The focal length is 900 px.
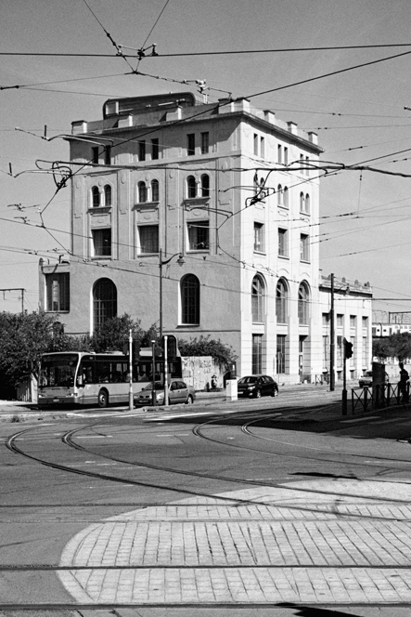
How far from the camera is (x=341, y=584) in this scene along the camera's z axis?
789 centimetres

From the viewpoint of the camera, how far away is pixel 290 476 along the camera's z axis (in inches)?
625

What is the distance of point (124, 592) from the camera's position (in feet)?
25.2

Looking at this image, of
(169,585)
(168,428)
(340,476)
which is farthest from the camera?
(168,428)

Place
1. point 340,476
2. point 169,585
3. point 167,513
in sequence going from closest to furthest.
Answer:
point 169,585 < point 167,513 < point 340,476

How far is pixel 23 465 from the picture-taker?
1756cm

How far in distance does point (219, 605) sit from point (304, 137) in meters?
68.5

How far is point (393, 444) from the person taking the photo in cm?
2233

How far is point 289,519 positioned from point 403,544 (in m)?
1.93

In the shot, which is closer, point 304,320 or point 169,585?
point 169,585

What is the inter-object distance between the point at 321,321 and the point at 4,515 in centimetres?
6602

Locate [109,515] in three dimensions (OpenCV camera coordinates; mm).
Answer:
(-1239, 2675, 11576)

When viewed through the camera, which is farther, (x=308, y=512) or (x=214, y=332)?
(x=214, y=332)

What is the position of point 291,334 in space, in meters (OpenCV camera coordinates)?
(6.80, 2.09, 70.94)

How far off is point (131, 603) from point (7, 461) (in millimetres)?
11545

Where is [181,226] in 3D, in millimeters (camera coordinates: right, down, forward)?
(-1774, -6020, 66289)

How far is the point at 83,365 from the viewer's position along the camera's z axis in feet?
142

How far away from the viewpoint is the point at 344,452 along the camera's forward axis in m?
20.7

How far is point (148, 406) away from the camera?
148ft

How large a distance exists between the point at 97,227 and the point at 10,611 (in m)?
63.9

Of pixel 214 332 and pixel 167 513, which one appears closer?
pixel 167 513

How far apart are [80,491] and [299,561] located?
5802mm

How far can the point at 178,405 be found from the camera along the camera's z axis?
46166 mm
